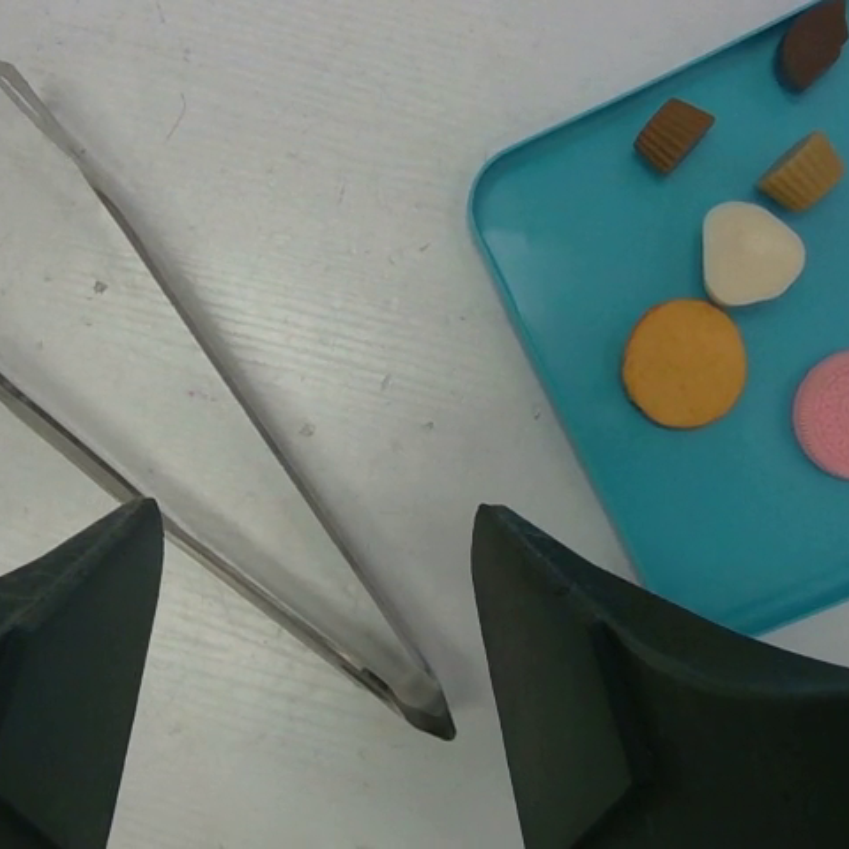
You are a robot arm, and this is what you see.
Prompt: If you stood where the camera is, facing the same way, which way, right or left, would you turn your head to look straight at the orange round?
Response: right

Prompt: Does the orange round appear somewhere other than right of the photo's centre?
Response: no

